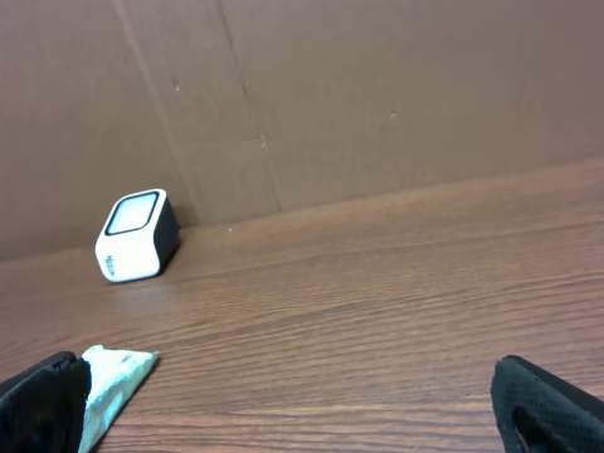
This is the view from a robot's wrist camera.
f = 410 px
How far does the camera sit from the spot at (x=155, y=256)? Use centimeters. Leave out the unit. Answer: 55.2
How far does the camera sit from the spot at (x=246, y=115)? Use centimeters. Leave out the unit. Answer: 59.7
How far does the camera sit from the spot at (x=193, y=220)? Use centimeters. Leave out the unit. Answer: 69.8
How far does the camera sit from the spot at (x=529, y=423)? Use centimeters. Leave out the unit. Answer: 8.2
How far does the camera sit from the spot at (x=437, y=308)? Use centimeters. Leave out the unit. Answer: 37.0
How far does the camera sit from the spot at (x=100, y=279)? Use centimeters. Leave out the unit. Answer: 60.5
